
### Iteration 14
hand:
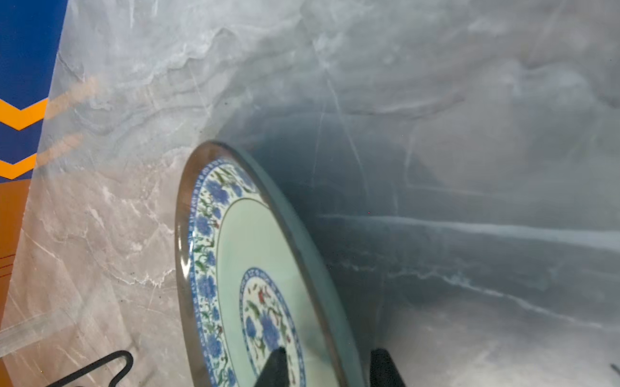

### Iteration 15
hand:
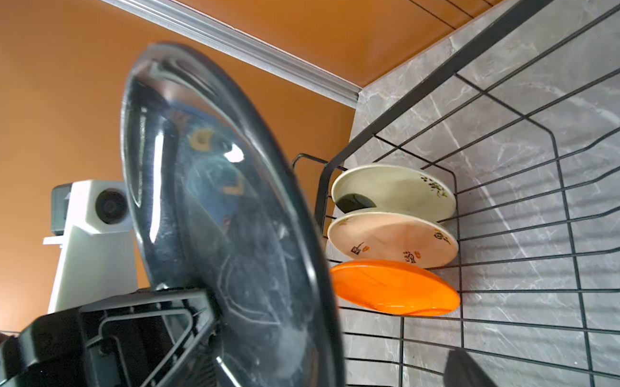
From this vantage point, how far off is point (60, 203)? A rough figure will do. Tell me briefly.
Depth: 21 cm.
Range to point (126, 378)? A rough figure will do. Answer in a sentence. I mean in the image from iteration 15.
I'd estimate 18 cm.
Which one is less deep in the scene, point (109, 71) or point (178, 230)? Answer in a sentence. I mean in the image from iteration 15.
Point (178, 230) is in front.
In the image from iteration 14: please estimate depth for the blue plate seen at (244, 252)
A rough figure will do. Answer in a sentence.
The blue plate seen at (244, 252) sits about 14 cm away.
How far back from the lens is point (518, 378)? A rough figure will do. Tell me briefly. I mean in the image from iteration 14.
Estimated at 9 cm.
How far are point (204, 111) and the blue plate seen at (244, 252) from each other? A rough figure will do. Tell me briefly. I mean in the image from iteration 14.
About 6 cm.
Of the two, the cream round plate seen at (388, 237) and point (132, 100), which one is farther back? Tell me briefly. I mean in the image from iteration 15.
Farther: the cream round plate seen at (388, 237)
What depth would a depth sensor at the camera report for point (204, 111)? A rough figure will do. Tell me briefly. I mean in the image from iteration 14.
Somewhere near 15 cm.
